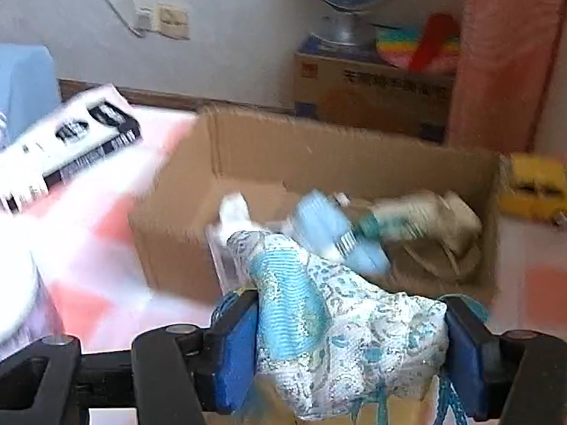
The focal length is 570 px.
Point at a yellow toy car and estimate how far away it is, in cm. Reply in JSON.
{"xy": [540, 191], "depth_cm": 44.3}
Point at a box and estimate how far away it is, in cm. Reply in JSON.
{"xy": [269, 159], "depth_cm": 44.7}
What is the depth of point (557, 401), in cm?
7.1
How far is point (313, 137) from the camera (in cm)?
42.7
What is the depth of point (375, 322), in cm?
12.6
